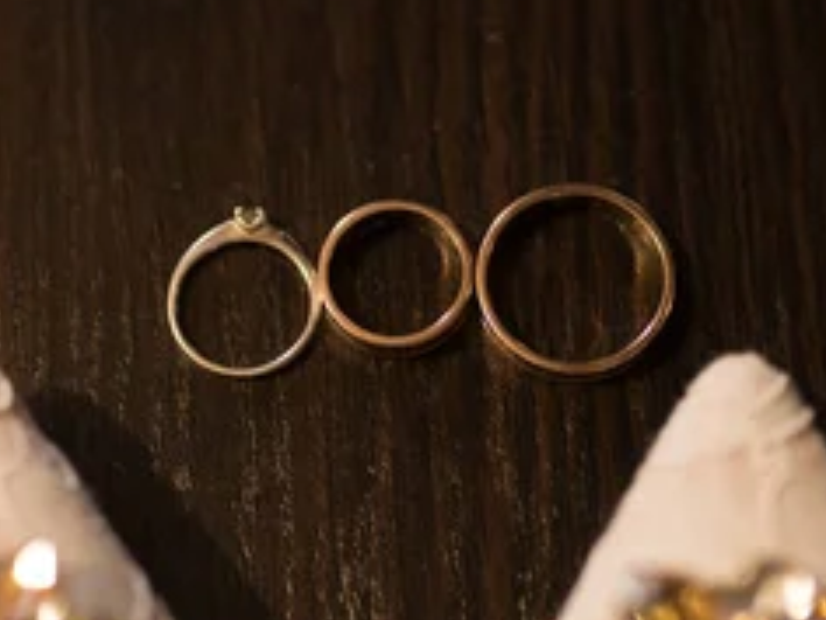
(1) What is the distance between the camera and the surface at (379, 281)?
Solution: About 12.7 in.
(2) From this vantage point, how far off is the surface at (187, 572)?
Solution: About 12.2 in.
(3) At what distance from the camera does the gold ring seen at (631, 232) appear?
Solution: About 12.8 in.
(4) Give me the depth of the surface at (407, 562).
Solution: About 12.3 in.
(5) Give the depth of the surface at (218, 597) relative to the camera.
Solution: About 12.2 in.
